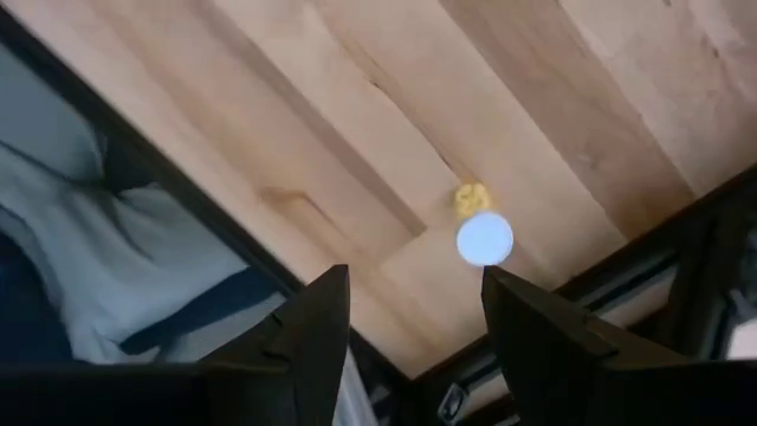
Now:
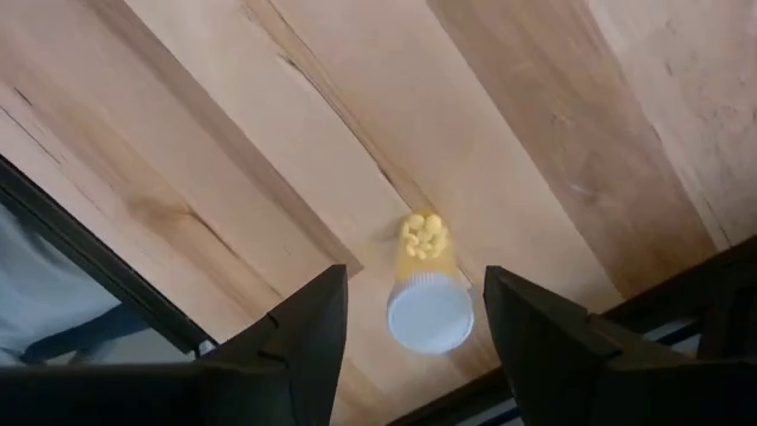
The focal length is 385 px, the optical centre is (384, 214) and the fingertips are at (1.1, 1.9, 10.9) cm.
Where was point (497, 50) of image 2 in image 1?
[515, 64]
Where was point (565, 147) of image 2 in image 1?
[572, 129]
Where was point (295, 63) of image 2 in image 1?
[378, 84]
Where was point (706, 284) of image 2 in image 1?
[686, 223]
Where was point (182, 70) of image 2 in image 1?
[300, 95]
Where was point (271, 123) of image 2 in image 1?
[361, 127]
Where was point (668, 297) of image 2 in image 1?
[659, 236]
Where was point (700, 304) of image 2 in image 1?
[681, 237]
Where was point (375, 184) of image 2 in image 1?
[435, 165]
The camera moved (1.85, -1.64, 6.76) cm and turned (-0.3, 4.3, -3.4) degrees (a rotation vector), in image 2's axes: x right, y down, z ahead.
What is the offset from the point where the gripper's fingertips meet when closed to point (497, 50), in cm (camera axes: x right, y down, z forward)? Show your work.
Same point in image 1: (515, 64)
Lens distortion: small
With the camera's turn undone = (515, 64) rotated by (0.3, -4.3, 3.4) degrees = (492, 72)
Disparity in y = 72 − 50 = 22 px
Pixels from centre = 72 − 214 = -142 px
Depth = (focal length × move down − pixels from centre × move ahead) / disparity = (385 × (-1.64) − (-142) × 6.76) / 22 = (-631.4 − (-959.92)) / 22 = 328.52 / 22 = 14.9 cm
Right of the camera = (x − centre x) × depth / focal length = (497 − 384) × 14.9 / 385 = 4.4 cm
Down from the camera = (y − centre y) × depth / focal length = (50 − 214) × 14.9 / 385 = -6.3 cm
From the fingertips = (right, down, depth) − fingertips = (4.4, -6.3, 14.9) − (1.1, 1.9, 10.9) = (3.3, -8.2, 4.0) cm
Would the fingertips close on that exact spot? no
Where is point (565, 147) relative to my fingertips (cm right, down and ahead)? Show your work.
Same point in image 1: (572, 129)
Lens distortion: small
With the camera's turn undone = (572, 129) rotated by (0.3, -4.3, 3.4) degrees = (542, 140)
Disparity in x = 542 − 565 = -23 px
Pixels from centre = 542 − 384 = 158 px
Depth = (focal length × move right − pixels from centre × move ahead) / disparity = (385 × 1.85 − 158 × 6.76) / (-23) = (712.25 − 1068.08) / (-23) = -355.83 / (-23) = 15.5 cm
Right of the camera = (x − centre x) × depth / focal length = (565 − 384) × 15.5 / 385 = 7.3 cm
Down from the camera = (y − centre y) × depth / focal length = (147 − 214) × 15.5 / 385 = -2.7 cm
From the fingertips = (right, down, depth) − fingertips = (7.3, -2.7, 15.5) − (1.1, 1.9, 10.9) = (6.2, -4.6, 4.6) cm
Would the fingertips close on that exact spot? no
